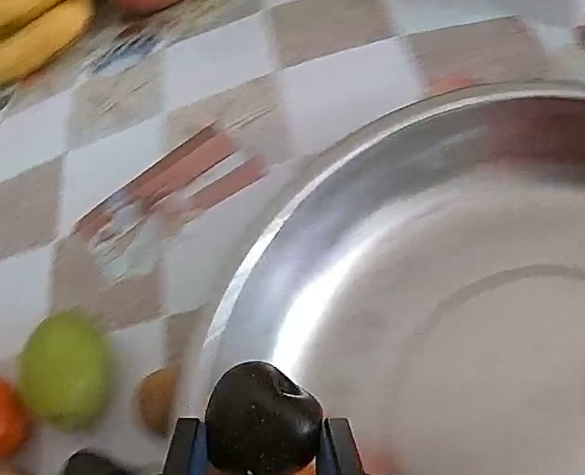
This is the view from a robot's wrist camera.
* **camera-to-spot at (366, 22) distance:** 287 mm
* **the spot at (352, 328) depth:** 200 mm
* **the spot at (533, 283) distance from lens:** 189 mm
* **depth difference (the spot at (390, 45) farther than the spot at (521, 154)):** 70 mm
* **the spot at (188, 44) distance from viewpoint:** 326 mm
* **the spot at (277, 221) depth from viewpoint:** 197 mm
